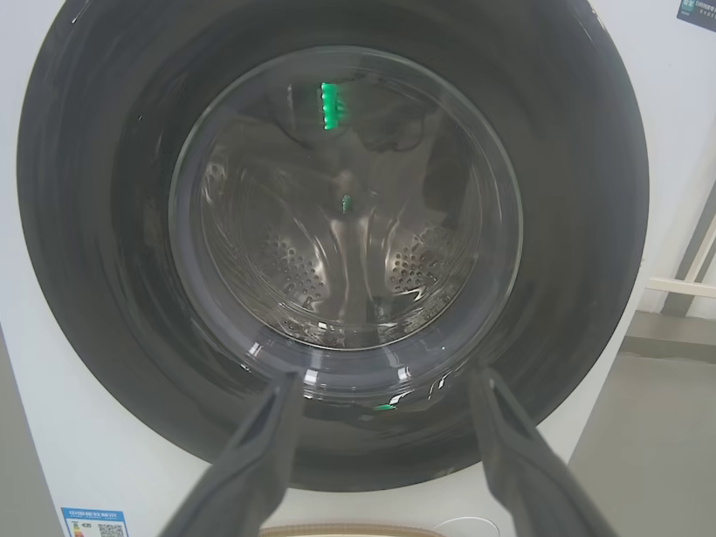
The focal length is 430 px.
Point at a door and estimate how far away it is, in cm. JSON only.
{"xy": [581, 218], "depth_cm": 33.0}
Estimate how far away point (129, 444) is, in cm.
42.0
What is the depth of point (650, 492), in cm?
78.2
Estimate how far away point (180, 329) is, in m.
0.366
